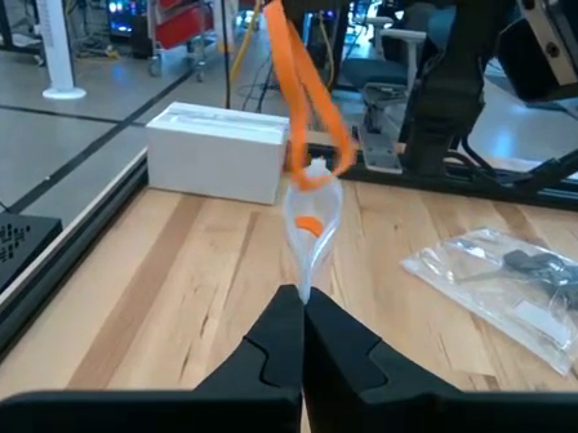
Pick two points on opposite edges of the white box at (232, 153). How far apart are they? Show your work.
True size ≈ 15.8 cm
Edge pixels: (149, 142), (283, 161)
Apparent size = √((283 − 149)² + (161 − 142)²) = 135 px
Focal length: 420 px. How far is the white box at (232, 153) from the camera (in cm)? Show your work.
Distance from the camera = focal length × true size / apparent size = 420 × 15.8 / 135 = 49.2 cm
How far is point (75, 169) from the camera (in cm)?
216.2
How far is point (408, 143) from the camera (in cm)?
58.1
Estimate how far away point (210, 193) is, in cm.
51.2
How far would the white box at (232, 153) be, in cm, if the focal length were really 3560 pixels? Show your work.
Distance from the camera = focal length × true size / apparent size = 3560 × 15.8 / 135 = 416.7 cm
